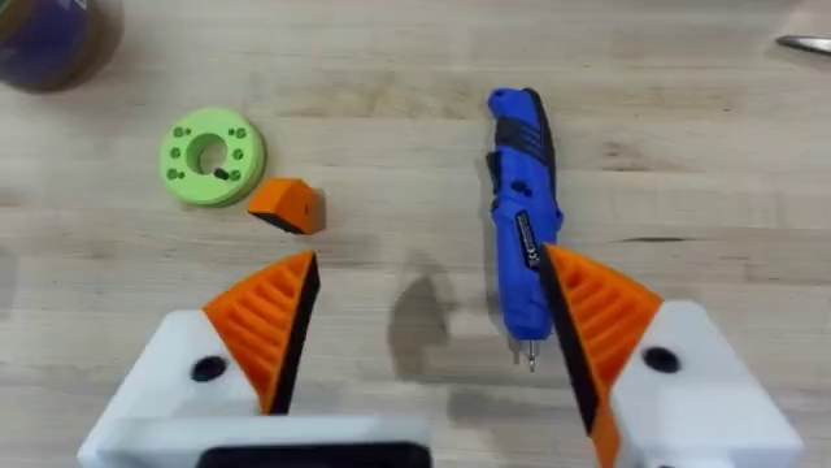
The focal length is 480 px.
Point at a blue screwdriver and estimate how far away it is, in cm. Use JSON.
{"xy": [526, 213], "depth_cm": 36.2}
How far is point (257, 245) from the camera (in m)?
0.417
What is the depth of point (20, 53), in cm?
39.7
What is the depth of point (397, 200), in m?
0.415
